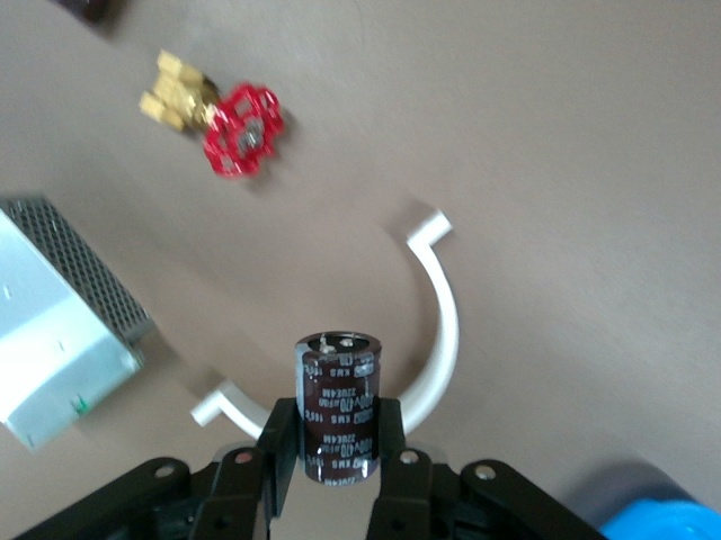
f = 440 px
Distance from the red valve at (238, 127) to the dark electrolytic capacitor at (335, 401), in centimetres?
14.5 centimeters or so.
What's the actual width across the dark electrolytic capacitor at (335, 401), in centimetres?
Looks like 2.7 centimeters.
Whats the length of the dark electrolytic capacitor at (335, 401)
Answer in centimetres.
About 5.3 centimeters.
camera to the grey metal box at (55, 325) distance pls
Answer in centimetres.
I'd say 25.0 centimeters.
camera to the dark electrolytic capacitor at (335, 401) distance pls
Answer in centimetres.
Maybe 14.5 centimeters.
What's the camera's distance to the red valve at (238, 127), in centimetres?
It's roughly 21.6 centimeters from the lens.
